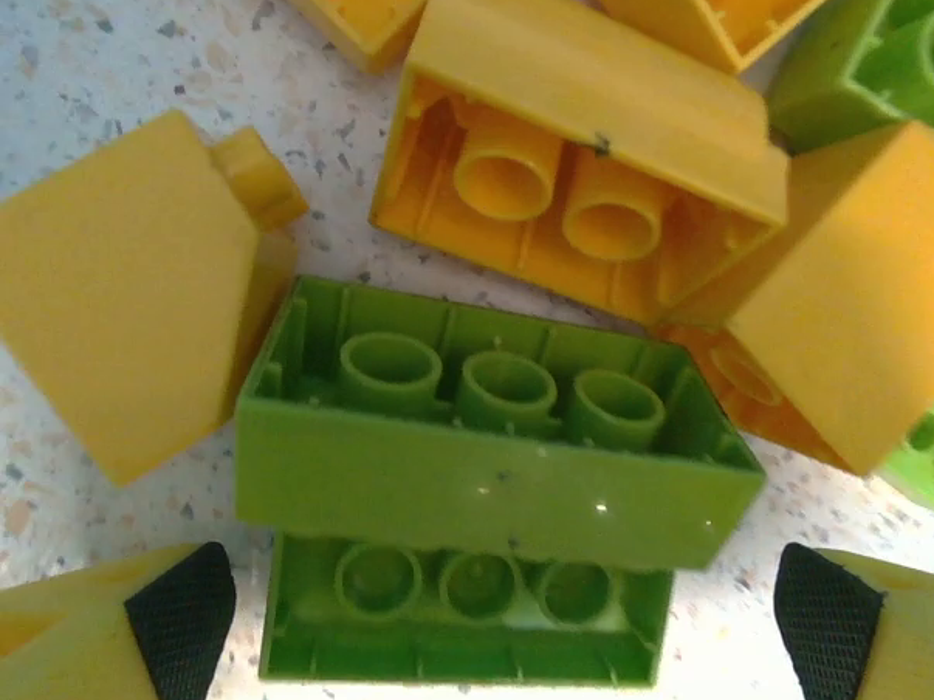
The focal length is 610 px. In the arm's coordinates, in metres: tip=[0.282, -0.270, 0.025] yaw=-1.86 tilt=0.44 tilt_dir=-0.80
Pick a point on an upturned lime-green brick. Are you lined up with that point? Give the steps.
Upturned lime-green brick: at (497, 451)
Spot straight below the gripper: (503, 578)
Error right in the image ≈ -0.005 m
Error up in the image ≈ 0.025 m
Image right, in the arm's axes = (cos(yaw), sin(yaw)) = (cos(-1.86), sin(-1.86)) = (-0.285, -0.958)
Image up, in the arm's axes = (-sin(yaw), cos(yaw)) = (0.958, -0.285)
Move = error right × image right + error up × image up = -0.005 × (-0.285, -0.958) + 0.025 × (0.958, -0.285) = (0.025, -0.002) m
New position = tip + move = (0.282, -0.270) + (0.025, -0.002) = (0.307, -0.272) m
Length of the move = √(0.025² + (-0.002)²) = 0.025 m
Lined up (within 0.02 m)? 0.025 ≥ 0.02, so no
